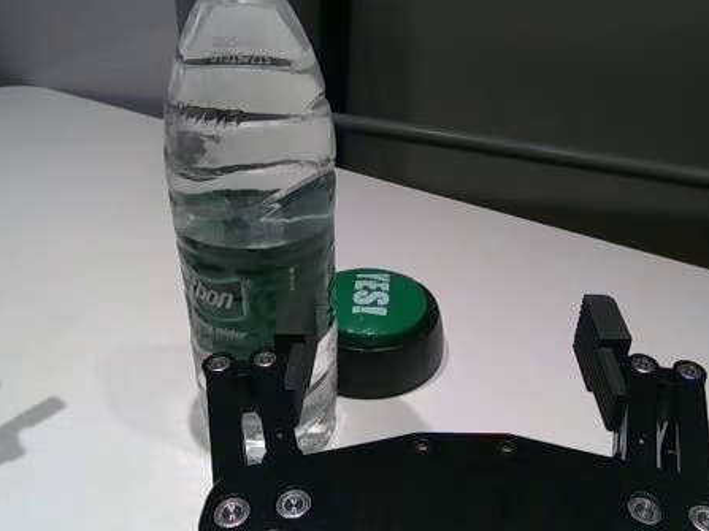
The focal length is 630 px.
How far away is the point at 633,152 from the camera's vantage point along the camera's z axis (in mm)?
860

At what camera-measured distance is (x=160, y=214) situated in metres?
0.477

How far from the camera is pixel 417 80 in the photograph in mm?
934

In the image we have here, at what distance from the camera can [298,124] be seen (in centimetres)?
19.6

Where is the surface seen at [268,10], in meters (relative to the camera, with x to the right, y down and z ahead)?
(-0.025, -0.076, 0.184)

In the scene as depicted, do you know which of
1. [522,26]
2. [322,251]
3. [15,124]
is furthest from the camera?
[522,26]

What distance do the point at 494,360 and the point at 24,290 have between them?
27.7 centimetres

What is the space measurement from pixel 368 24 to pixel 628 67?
38.3 cm

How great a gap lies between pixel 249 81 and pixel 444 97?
78.9 centimetres

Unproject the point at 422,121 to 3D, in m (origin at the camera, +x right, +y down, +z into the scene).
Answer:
(0.108, -0.227, 0.968)

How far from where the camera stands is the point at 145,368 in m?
0.331

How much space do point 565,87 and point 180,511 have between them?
775 millimetres

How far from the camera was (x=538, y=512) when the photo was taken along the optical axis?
0.101 metres

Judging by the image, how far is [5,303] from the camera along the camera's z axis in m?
0.374

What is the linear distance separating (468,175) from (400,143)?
4.80 inches

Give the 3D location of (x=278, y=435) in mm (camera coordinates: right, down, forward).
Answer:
(-16, 36, 135)

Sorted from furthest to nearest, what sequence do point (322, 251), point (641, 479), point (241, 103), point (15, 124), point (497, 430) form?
point (15, 124) > point (497, 430) > point (322, 251) > point (241, 103) > point (641, 479)

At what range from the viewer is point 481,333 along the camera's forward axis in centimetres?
36.1

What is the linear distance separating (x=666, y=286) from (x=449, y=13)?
0.595 m

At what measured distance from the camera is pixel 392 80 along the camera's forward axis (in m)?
0.954

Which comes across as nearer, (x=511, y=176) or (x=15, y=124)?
(x=15, y=124)

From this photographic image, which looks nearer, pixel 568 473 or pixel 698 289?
pixel 568 473

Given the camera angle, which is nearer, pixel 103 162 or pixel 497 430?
pixel 497 430
